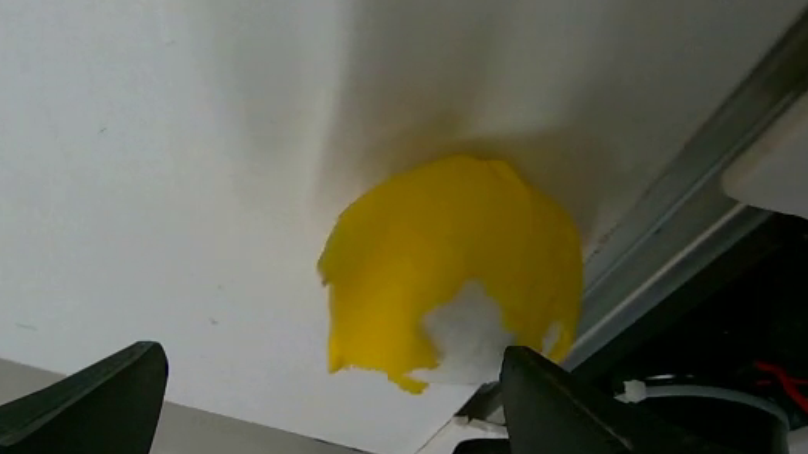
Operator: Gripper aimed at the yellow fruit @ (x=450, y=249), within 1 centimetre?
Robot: no
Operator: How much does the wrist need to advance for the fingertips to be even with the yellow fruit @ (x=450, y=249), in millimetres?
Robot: 17
